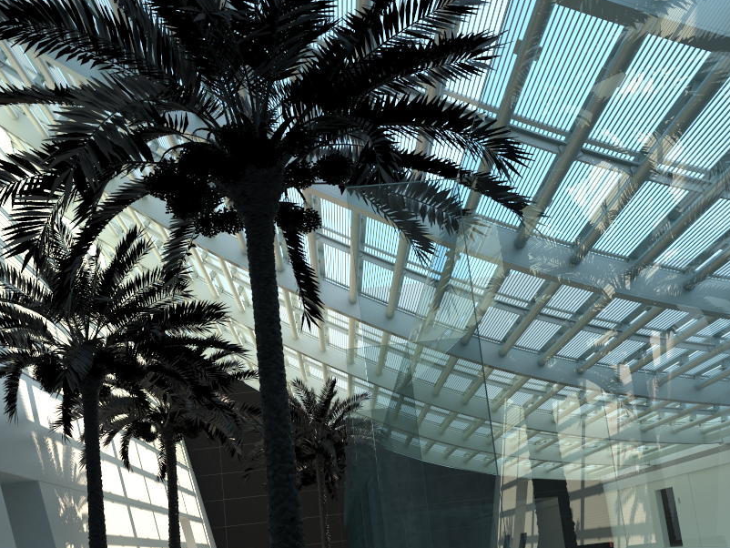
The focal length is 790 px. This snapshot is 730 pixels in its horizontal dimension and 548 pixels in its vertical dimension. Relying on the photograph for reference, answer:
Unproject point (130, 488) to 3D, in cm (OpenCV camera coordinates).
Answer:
(-697, 632, 2296)

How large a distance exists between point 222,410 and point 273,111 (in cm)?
686

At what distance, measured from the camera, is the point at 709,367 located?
140 centimetres

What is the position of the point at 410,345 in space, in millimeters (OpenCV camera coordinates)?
(195, 310, 3440)

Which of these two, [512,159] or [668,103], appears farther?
[512,159]

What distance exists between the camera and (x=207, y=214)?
7.68 meters

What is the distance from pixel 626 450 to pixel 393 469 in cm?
158

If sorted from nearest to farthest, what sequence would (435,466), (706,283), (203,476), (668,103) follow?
(706,283) → (668,103) → (435,466) → (203,476)

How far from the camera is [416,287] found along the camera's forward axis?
353 centimetres

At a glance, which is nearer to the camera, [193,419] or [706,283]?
[706,283]

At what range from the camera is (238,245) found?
19.7m

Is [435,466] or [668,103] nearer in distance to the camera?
[668,103]

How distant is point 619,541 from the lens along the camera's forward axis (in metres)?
1.88

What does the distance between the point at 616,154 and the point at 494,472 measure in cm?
182

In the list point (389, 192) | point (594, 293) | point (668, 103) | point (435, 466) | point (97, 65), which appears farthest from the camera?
point (97, 65)

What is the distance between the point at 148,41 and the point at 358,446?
359 cm

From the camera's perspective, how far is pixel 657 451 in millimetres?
1633

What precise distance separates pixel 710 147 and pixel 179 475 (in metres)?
32.8

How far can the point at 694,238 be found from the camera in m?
1.45

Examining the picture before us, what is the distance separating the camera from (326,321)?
2236 centimetres

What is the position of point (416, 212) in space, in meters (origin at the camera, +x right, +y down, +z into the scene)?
(0.23, -0.27, 3.65)

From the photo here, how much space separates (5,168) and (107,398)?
1124cm

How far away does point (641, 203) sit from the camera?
167 cm
